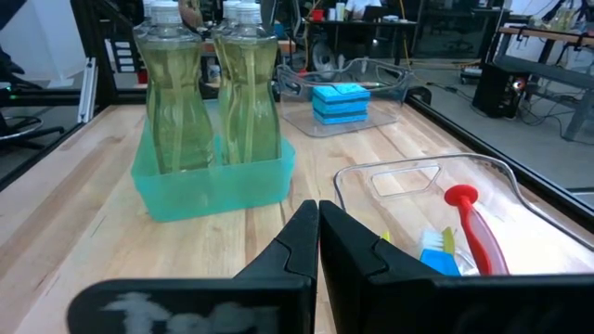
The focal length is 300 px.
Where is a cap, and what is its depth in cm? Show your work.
Location: (165, 15)
Edges: (150, 12), (178, 12)
Size in the image = 178 − 150 = 28 px
True size ≈ 2.6 cm
Depth = focal length × true size ÷ size in the image = 300 × 2.6 ÷ 28 = 27.9 cm
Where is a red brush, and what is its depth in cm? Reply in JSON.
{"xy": [460, 196], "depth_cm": 28.7}
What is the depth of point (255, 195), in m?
0.367
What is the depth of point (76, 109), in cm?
70.4
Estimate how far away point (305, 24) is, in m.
3.088
